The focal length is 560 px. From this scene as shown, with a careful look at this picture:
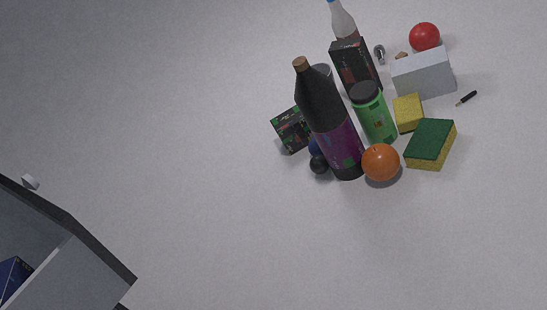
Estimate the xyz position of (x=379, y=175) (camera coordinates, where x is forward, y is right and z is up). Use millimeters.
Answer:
(1167, 221, -42)

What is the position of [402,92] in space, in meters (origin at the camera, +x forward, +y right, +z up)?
(1.315, 0.302, 0.148)

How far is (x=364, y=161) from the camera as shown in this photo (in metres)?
1.181

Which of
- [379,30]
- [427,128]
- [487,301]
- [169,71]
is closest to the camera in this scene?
[487,301]

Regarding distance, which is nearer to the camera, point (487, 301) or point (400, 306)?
point (487, 301)

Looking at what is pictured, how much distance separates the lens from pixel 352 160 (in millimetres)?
1212

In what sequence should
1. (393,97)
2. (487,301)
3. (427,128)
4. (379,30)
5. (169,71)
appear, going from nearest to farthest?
(487,301)
(427,128)
(393,97)
(379,30)
(169,71)

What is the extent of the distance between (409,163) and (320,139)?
0.644ft

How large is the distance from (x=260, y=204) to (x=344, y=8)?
0.785m

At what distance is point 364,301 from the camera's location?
3.363 ft

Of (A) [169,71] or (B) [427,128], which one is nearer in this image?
(B) [427,128]

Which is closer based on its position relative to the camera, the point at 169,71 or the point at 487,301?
the point at 487,301

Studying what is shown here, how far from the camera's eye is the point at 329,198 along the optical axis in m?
1.240

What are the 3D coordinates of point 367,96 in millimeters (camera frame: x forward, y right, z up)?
(1186, 199, 123)

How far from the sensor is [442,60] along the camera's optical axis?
1253 mm

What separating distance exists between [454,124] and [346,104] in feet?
1.061

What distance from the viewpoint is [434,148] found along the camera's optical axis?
1.154 metres

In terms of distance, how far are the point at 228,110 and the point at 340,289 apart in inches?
29.83

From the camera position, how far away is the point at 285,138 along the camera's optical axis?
1362mm

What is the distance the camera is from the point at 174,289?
4.111ft

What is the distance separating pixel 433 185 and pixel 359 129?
0.895ft

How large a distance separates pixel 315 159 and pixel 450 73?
361 mm

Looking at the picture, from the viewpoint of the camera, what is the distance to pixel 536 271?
927mm
